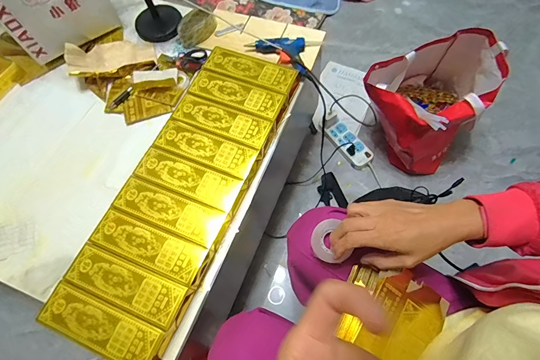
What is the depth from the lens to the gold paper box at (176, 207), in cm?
57.4
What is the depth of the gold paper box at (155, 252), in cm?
54.5
